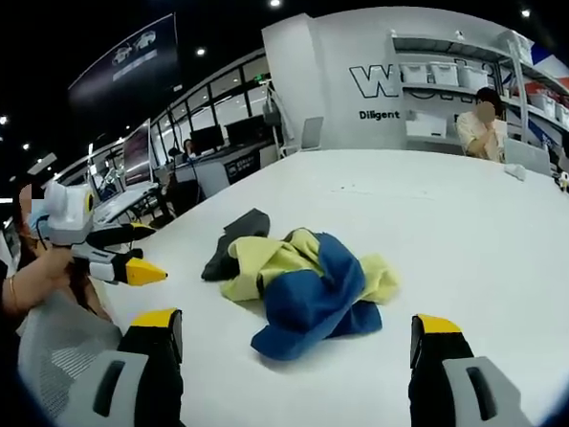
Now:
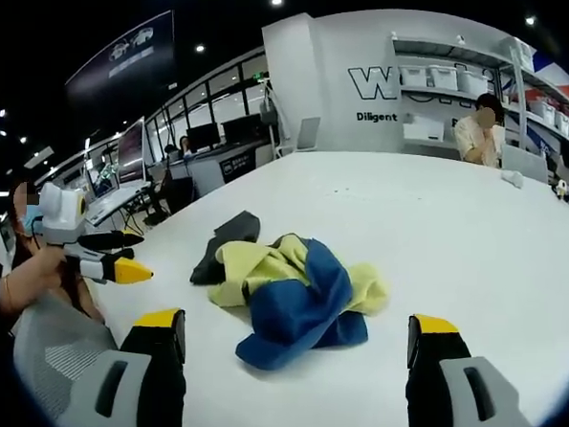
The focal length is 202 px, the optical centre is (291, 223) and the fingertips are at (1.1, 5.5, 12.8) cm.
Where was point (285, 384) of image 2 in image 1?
[299, 375]
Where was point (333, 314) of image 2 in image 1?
[347, 303]
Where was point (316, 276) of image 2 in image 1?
[330, 267]
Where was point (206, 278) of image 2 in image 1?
[218, 273]
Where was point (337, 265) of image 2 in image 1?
[349, 256]
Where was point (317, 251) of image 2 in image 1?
[329, 243]
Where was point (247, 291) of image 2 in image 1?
[261, 283]
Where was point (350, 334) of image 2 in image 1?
[364, 322]
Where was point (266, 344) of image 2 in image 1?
[282, 333]
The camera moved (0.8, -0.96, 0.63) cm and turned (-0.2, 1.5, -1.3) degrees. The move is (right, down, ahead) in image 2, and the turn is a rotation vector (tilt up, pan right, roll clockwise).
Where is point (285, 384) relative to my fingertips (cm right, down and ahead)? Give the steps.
Same point in image 1: (299, 375)
Lens distortion: too large to triangulate
Depth ≈ 15.2 cm
Right of the camera ≈ -0.6 cm
Down from the camera ≈ 15.8 cm
Offset = (right, down, depth) − fingertips = (-0.6, 15.8, 15.2) − (1.1, 5.5, 12.8) = (-1.7, 10.3, 2.4) cm
Would the fingertips close on that exact spot? no
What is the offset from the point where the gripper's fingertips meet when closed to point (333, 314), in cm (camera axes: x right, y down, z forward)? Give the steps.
Same point in image 1: (347, 303)
Lens distortion: too large to triangulate
Depth ≈ 18.1 cm
Right of the camera ≈ 4.1 cm
Down from the camera ≈ 8.9 cm
Offset = (right, down, depth) − fingertips = (4.1, 8.9, 18.1) − (1.1, 5.5, 12.8) = (3.0, 3.4, 5.3) cm
Would the fingertips close on that exact spot? no
